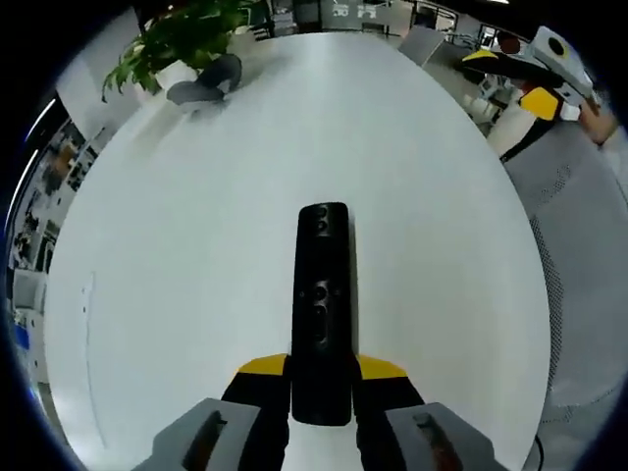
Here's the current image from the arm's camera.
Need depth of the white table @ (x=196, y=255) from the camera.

0.155 m.

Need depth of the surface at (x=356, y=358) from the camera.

0.099 m.

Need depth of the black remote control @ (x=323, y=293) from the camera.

0.116 m.

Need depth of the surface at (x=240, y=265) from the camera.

0.150 m.

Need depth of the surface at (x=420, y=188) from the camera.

0.171 m.

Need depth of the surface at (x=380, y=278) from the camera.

0.142 m.

